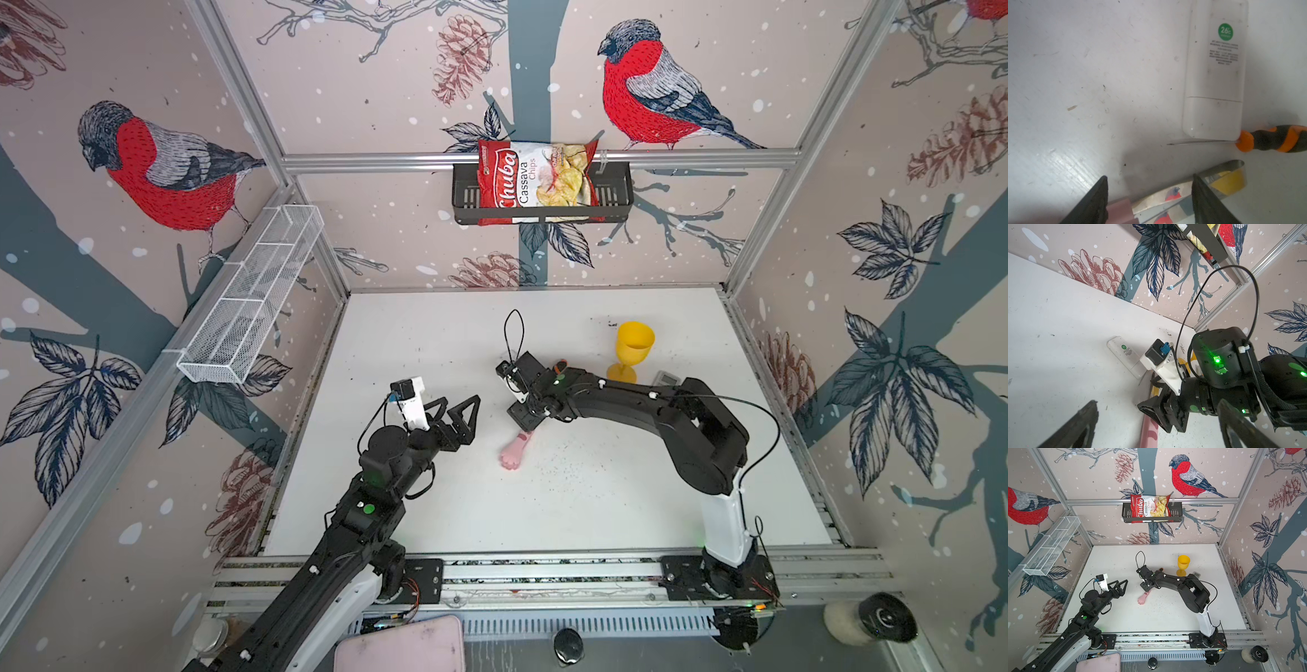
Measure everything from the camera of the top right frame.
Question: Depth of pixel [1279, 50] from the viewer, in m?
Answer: Looks like 0.149 m.

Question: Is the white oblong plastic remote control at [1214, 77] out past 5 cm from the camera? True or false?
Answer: true

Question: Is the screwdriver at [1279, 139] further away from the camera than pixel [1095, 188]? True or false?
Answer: true

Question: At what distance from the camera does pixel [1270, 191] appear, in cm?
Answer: Its depth is about 14.8 cm.

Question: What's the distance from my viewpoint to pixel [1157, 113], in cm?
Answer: Close to 11.8 cm.

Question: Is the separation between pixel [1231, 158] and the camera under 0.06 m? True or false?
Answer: false

